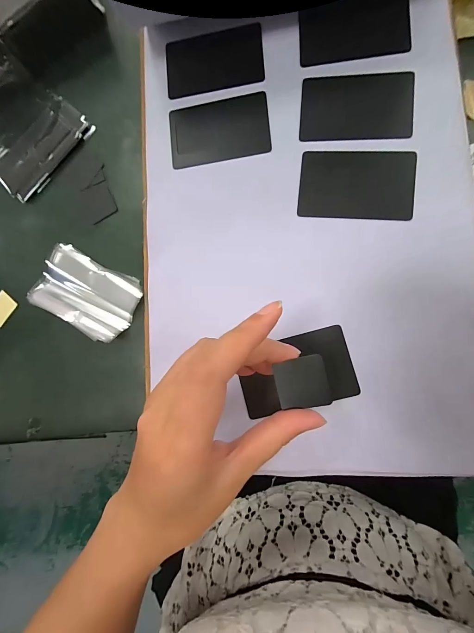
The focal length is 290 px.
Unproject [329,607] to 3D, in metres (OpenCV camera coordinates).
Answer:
(0.059, 0.184, 0.184)

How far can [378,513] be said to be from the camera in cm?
30.7

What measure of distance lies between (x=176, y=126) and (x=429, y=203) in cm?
21.5

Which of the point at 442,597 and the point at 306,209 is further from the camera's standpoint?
the point at 442,597

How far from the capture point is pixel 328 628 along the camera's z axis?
0.567ft

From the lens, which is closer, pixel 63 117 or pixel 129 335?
pixel 129 335

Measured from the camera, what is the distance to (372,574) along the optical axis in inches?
10.52

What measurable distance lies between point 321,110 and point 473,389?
9.49 inches

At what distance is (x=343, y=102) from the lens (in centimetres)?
23.4

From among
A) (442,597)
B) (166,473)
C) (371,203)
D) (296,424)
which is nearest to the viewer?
(166,473)

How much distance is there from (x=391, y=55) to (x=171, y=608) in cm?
56.9

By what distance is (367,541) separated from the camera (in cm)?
28.6

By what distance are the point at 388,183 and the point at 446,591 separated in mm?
382

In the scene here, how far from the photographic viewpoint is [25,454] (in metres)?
1.09

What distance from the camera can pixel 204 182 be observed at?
246 millimetres

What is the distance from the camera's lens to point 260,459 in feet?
0.52

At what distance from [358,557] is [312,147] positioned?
0.37 metres

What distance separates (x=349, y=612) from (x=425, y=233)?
0.26 m

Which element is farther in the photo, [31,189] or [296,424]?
[31,189]

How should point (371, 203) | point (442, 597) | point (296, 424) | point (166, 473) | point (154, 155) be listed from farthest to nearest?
point (442, 597) > point (154, 155) > point (371, 203) > point (296, 424) > point (166, 473)

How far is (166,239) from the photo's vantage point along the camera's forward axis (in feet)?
0.80

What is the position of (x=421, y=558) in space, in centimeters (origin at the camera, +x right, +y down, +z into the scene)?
(18.3, 23.9, 28.7)

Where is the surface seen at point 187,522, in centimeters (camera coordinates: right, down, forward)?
(-2.5, 10.5, 14.8)
